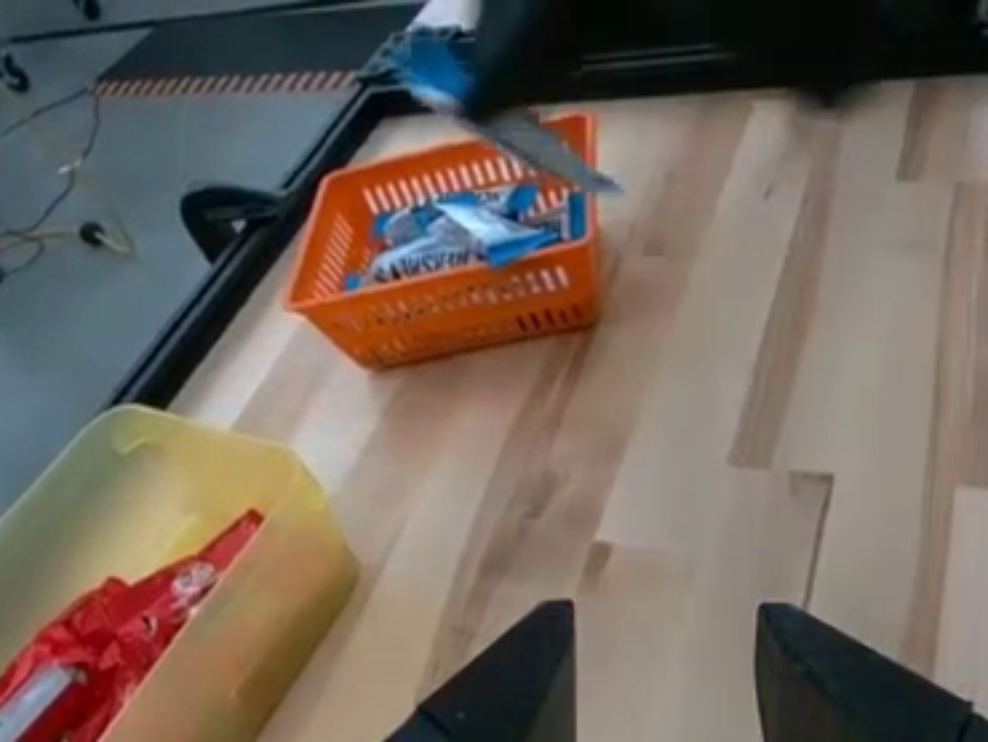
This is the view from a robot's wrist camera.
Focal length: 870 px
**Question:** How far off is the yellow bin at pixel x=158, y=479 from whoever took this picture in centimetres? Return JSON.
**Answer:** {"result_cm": 39.4}

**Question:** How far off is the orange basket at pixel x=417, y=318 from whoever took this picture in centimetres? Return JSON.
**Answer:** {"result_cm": 41.1}

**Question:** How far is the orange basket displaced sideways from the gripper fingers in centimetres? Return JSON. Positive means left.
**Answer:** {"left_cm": 9.3}

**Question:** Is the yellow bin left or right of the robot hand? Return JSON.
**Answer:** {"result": "left"}

